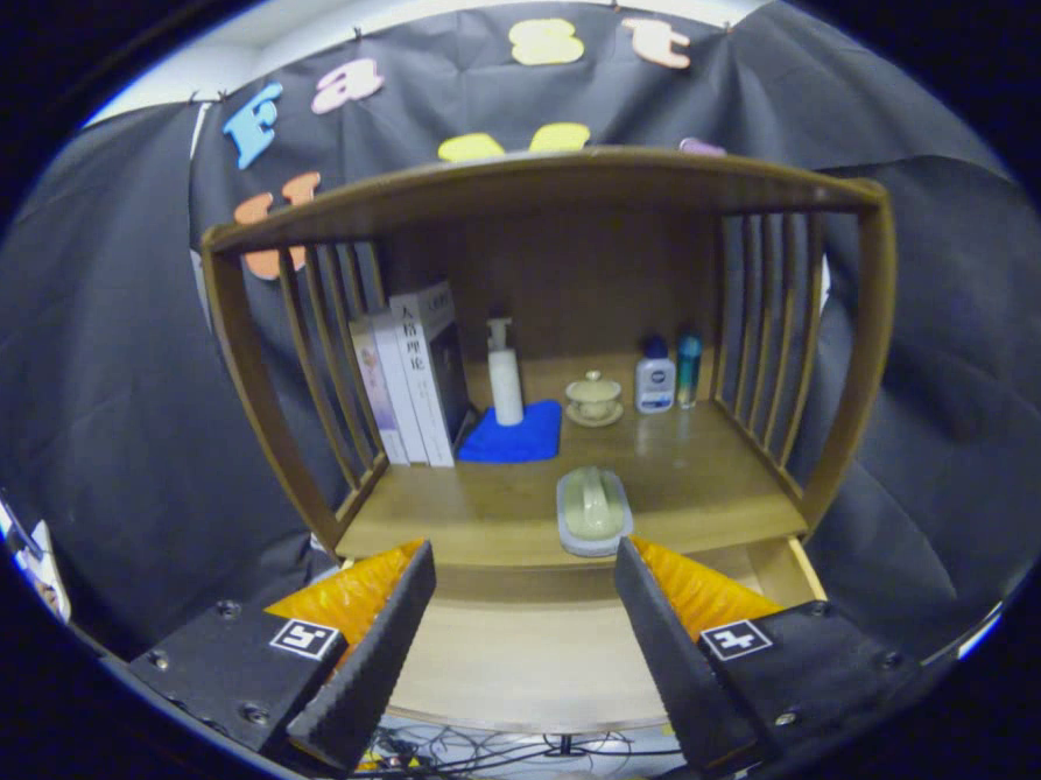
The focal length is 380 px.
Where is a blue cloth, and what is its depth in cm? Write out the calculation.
Location: (525, 442)
Endpoints: (466, 440), (560, 428)
Span in pixels = sqrt((560 - 466)^2 + (440 - 428)^2) = 95 px
True span: about 14.0 cm
Distance from the camera = focal length * true span / span in pixels = 380 * 14.0 / 95 = 56.0 cm
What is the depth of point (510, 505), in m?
0.420
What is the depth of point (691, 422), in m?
0.557
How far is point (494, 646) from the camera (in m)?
0.321
